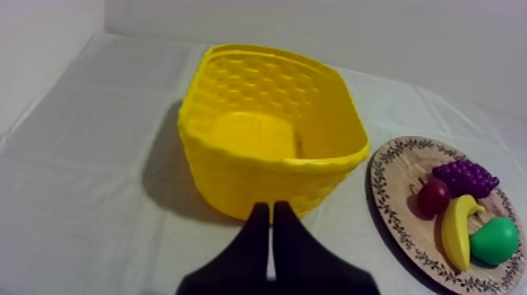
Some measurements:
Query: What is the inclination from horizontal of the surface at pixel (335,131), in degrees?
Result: 78
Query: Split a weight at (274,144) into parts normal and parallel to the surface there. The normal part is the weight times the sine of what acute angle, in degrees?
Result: 89
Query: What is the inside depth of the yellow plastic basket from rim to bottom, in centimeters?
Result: 11.1
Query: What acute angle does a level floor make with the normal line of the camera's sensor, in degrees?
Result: 41
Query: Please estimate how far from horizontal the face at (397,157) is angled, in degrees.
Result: 7
